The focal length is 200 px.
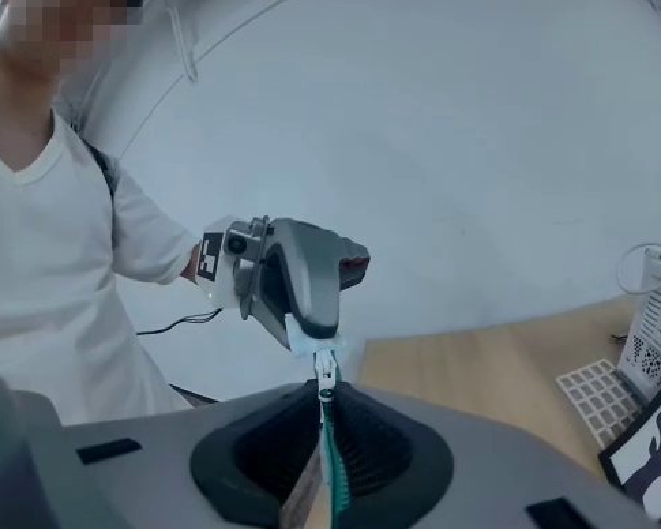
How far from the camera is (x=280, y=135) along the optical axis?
0.670 metres

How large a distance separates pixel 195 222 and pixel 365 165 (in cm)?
77.4

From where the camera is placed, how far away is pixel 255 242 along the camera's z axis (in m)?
0.178

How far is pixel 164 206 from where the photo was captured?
2.917 feet

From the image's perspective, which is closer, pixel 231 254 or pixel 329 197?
pixel 231 254

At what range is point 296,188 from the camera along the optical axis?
69.9 centimetres

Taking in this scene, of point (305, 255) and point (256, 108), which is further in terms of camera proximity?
point (256, 108)

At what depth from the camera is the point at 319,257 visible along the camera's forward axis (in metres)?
0.134

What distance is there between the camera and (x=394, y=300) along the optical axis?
2.241 feet

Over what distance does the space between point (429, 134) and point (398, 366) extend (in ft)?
2.223

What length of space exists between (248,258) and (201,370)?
1.406 m

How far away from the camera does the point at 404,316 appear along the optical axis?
26.90 inches

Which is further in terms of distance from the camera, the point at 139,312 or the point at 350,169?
the point at 139,312

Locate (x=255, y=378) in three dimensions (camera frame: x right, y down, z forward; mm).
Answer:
(-414, 624, 999)

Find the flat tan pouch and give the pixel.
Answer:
(308, 524)

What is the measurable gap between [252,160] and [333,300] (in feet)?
2.599

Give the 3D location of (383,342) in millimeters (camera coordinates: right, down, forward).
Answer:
(177, 257, 640)

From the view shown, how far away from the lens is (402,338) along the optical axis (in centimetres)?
62.7
